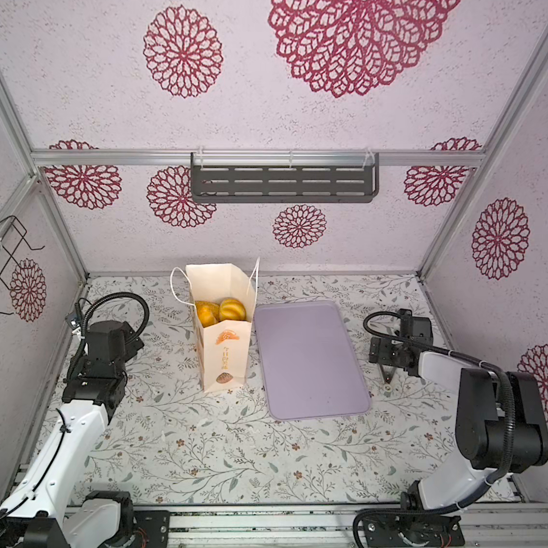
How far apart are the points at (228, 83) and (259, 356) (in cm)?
69.0
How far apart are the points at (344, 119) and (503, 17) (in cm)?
34.5
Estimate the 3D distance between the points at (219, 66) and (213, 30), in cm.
6.6
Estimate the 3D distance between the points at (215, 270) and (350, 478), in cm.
58.3
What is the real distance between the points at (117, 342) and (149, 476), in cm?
37.9
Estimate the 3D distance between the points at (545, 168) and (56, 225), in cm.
125.9
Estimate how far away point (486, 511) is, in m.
0.792
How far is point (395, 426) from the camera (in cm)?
90.5
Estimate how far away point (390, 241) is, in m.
1.182
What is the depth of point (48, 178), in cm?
100.0
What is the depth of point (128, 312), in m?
1.139
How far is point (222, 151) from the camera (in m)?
0.933
